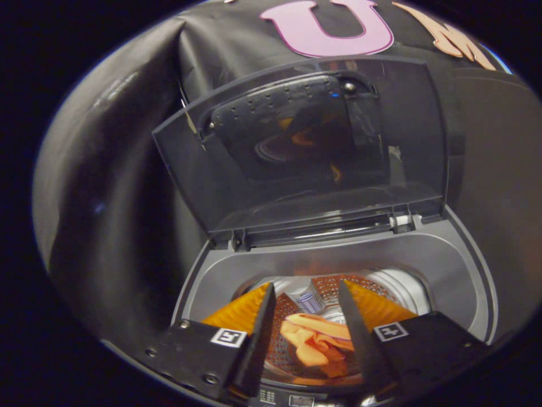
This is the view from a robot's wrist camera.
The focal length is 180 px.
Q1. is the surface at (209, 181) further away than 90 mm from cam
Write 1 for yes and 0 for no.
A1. 1

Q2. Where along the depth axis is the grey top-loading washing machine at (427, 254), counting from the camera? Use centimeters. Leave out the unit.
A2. 13.5

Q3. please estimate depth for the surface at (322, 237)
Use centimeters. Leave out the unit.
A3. 20.4

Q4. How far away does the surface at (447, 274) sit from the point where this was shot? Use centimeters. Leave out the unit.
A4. 10.4

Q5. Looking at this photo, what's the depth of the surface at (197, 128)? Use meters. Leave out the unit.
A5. 0.178

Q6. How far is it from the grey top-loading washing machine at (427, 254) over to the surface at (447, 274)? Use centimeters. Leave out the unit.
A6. 3.7

